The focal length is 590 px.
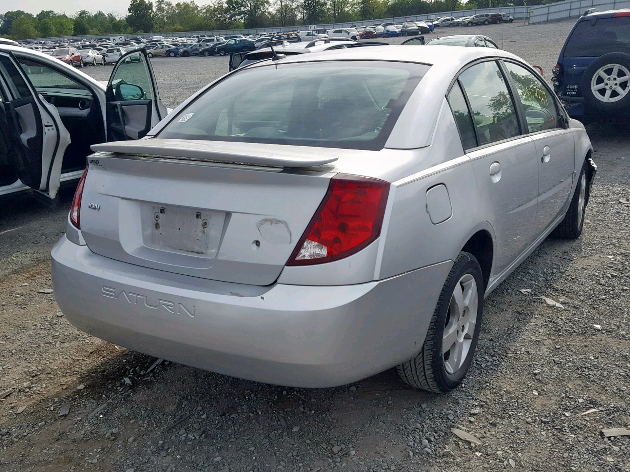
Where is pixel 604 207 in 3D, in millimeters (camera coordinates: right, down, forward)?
(2868, -282, 5801)

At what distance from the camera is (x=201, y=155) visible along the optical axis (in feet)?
7.52

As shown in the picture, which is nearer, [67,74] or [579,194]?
[579,194]

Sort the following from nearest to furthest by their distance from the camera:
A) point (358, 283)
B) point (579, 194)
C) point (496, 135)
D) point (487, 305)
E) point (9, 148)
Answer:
point (358, 283), point (496, 135), point (487, 305), point (579, 194), point (9, 148)

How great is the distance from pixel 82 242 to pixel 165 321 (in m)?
0.66

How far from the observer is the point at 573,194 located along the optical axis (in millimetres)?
4449

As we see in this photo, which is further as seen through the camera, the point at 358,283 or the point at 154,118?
the point at 154,118

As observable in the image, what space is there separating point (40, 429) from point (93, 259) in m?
0.81

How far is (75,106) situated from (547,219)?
17.6 ft

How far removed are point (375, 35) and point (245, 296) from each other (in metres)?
63.0

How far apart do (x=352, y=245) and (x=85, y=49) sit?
5558 cm

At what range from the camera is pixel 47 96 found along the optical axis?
669 centimetres

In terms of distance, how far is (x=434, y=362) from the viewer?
2.56 meters

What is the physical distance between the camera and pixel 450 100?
9.14ft

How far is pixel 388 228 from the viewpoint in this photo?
2146mm

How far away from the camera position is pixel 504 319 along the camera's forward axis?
3562 millimetres

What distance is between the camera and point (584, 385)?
2.84 metres

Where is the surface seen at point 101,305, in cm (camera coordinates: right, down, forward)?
(-89, 29, 245)

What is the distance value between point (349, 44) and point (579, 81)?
4737mm

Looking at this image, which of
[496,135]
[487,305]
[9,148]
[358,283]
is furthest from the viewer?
[9,148]

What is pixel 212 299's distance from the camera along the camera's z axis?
218 cm

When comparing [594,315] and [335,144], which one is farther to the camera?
[594,315]

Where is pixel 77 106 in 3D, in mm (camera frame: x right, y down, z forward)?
(-2730, -1488, 6750)
